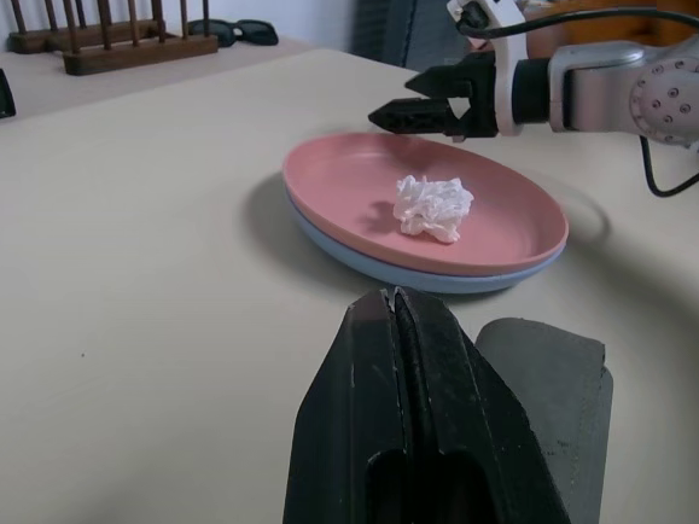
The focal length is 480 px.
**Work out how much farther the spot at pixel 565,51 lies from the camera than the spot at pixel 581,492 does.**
18.6 centimeters

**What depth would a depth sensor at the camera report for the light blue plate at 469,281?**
25.7 centimeters

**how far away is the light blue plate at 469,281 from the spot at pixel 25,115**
40.7 centimeters

